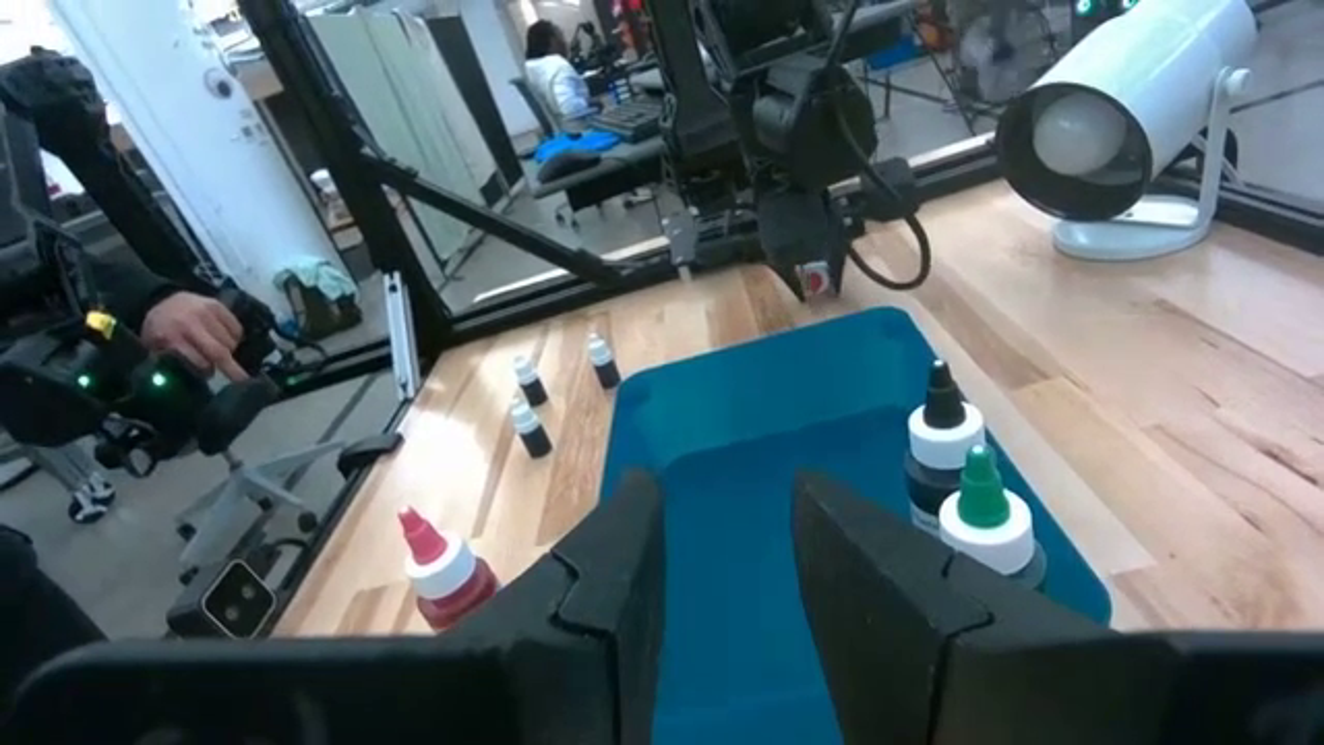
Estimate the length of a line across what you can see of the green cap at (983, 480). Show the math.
True size ≈ 2.6 cm
Endpoints: (983, 445), (983, 526)
Apparent size = 526 - 445 = 81 px
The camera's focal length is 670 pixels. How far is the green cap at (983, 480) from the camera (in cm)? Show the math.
Distance from the camera = focal length · true size / apparent size = 670 · 2.6 / 81 = 21.5 cm
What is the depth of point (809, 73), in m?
0.404
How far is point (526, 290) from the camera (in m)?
0.863
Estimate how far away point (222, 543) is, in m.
2.392
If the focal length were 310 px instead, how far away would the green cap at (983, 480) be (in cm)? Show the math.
Distance from the camera = focal length · true size / apparent size = 310 · 2.6 / 81 = 10.0 cm
